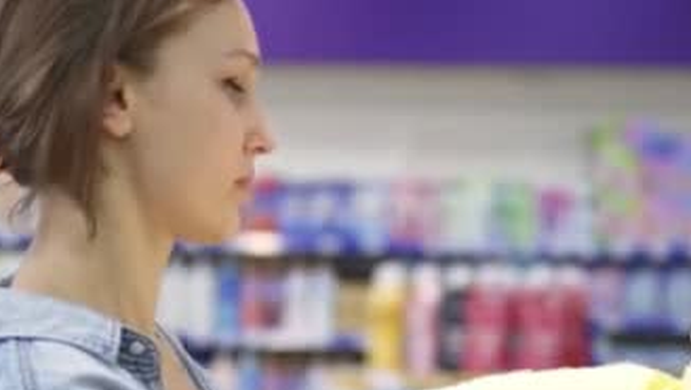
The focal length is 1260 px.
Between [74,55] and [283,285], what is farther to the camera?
[283,285]

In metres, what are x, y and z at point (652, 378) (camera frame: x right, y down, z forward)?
(0.28, 0.17, 1.15)

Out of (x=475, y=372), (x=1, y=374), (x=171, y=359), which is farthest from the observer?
(x=475, y=372)

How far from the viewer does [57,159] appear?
99 centimetres

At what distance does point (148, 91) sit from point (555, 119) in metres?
4.02

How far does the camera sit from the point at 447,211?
4.56 m

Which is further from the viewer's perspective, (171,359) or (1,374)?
(171,359)

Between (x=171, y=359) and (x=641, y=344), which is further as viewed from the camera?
(x=641, y=344)

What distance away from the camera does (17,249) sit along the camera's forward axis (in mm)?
5014

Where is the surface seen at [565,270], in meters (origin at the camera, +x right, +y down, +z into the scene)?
(0.78, 0.27, 4.42)

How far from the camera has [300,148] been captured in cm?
509

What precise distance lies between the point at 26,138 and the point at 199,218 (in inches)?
6.3

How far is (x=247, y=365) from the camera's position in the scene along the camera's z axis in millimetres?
4661

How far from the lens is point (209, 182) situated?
1063mm

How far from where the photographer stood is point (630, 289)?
4418 mm

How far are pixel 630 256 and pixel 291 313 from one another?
4.06ft

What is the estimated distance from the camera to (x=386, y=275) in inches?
176

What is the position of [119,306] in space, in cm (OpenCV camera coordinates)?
(-19, 9, 105)

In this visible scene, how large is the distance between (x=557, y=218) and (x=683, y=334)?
61 cm

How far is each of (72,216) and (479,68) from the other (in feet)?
13.3

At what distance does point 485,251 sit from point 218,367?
1078 millimetres

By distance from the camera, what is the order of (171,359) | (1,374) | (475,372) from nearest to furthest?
(1,374)
(171,359)
(475,372)

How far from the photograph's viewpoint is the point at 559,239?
4.49 m
